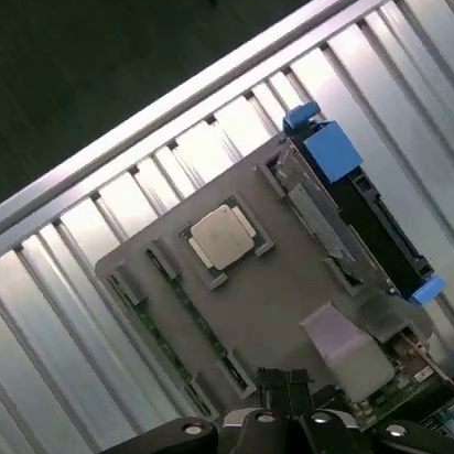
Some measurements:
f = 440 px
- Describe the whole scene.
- A grey holder with computer parts set into it sits on a ridged silver metal surface. It holds a square metal-topped chip, two long thin green boards and a larger black part with blue ends. Part of a dark gripper shows at the bottom edge, and the area at the upper left is dark.
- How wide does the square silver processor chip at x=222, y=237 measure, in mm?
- 48 mm
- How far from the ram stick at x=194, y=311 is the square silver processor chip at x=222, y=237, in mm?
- 67 mm
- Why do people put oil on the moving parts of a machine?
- Oil reduces friction, so the parts move smoothly and wear out more slowly.
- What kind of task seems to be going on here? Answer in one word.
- Assembly
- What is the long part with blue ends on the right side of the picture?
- It looks like a black computer component with blue plastic pieces at its ends.
